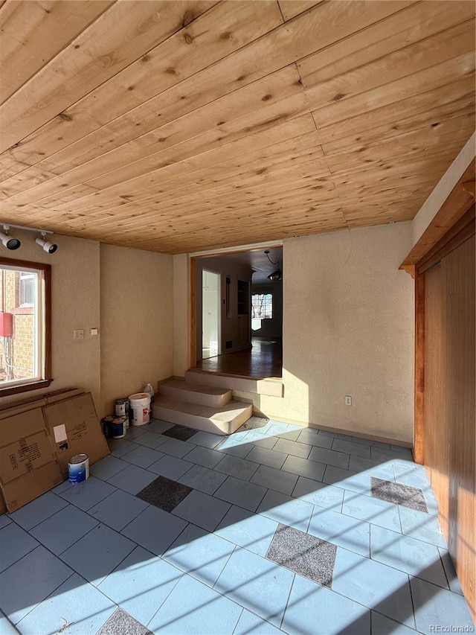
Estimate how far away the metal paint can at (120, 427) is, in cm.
318.8
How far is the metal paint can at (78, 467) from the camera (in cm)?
235.7
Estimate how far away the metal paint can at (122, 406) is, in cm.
344.3
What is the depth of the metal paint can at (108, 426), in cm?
321.7
